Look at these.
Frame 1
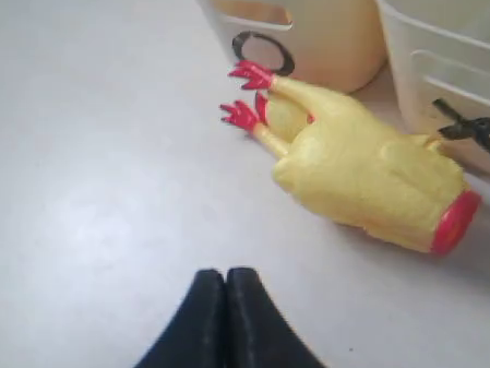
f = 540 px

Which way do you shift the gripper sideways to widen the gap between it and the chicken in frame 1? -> Left.
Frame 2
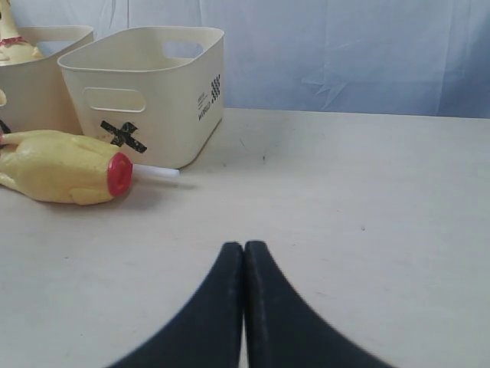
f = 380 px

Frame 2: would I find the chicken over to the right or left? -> Left.
